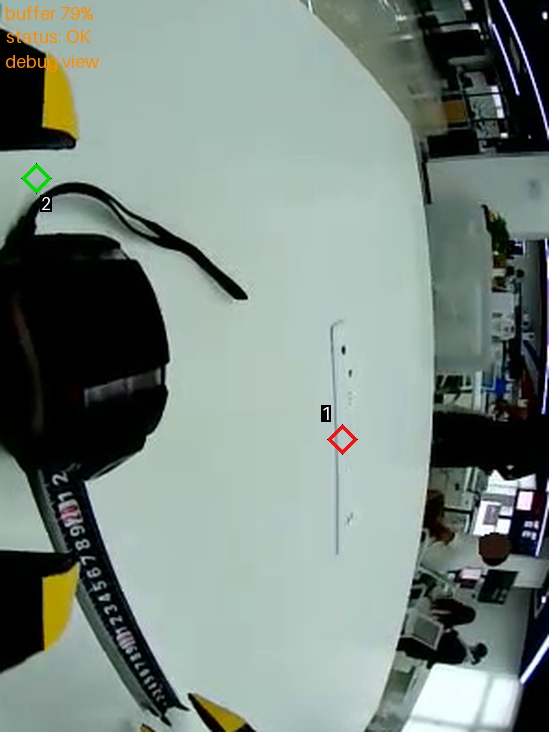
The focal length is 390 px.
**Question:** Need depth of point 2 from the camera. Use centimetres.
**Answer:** 14.4

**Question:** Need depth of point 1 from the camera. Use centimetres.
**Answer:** 44.9

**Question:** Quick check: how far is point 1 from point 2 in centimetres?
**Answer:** 40.1

